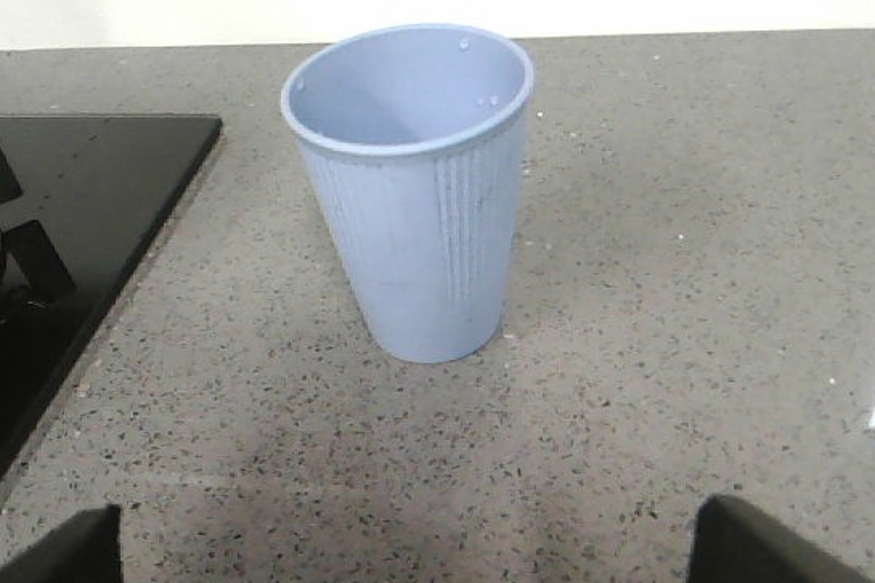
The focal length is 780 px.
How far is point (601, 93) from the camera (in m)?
0.44
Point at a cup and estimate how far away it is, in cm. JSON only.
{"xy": [416, 188], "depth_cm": 24.4}
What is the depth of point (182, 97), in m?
0.49
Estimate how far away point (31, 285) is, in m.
0.37
